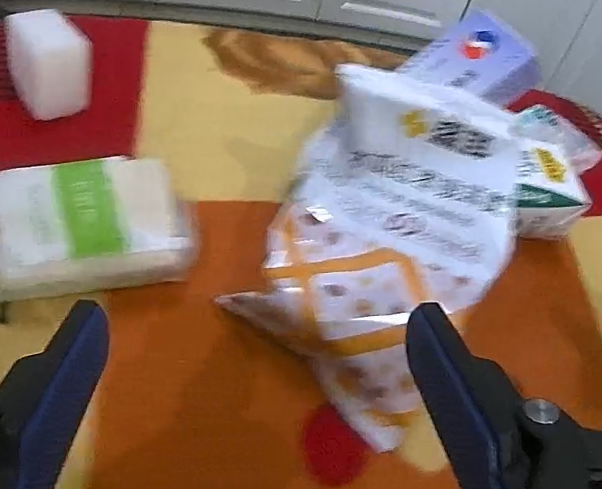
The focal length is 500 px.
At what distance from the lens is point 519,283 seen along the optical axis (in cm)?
24.5

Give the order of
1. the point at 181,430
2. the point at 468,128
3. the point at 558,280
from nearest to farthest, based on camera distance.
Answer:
1. the point at 181,430
2. the point at 468,128
3. the point at 558,280

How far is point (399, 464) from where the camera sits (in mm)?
172

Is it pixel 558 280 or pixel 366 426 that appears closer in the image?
pixel 366 426

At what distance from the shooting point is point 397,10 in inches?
53.10

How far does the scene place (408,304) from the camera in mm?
174

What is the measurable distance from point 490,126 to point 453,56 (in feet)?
0.14

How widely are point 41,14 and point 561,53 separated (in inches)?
45.58

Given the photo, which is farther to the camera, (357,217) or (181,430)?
(357,217)

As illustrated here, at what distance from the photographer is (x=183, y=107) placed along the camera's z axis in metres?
0.26

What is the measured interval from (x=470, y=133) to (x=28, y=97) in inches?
8.37

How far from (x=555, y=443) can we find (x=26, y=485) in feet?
0.28

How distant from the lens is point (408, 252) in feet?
0.61

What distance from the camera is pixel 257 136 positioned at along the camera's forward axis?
0.26 m

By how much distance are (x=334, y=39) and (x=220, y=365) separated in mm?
1381

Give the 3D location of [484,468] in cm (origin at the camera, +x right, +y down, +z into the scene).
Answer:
(3.1, 3.8, 7.4)

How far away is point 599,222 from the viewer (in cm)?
30.0

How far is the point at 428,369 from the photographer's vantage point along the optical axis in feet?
0.34

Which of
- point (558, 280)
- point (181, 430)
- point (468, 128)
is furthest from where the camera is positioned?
point (558, 280)

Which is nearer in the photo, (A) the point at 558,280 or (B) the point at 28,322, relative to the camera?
(B) the point at 28,322

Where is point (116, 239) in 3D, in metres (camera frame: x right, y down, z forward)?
(-0.068, -0.001, 0.176)

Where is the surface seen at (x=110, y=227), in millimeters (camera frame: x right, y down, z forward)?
(-71, -5, 177)
